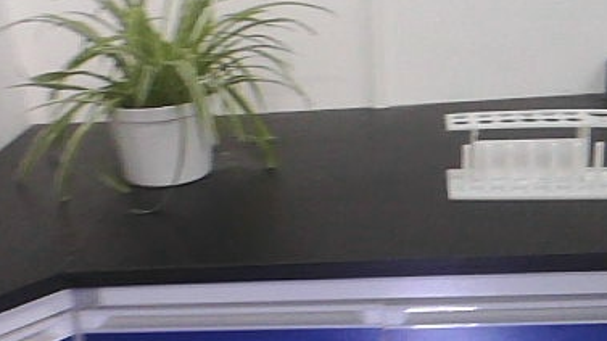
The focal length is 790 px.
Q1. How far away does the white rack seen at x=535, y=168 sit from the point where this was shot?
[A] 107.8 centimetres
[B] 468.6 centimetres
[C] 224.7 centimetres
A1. A

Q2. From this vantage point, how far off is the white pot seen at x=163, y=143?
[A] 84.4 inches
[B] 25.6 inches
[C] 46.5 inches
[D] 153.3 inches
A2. C

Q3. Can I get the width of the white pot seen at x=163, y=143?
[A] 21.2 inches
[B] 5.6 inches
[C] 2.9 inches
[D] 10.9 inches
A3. B

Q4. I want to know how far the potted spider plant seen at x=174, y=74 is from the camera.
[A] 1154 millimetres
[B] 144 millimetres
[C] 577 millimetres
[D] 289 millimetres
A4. A

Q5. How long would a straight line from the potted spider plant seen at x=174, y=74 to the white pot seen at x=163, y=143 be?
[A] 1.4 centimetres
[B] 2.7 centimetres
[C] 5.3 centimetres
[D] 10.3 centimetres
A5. D

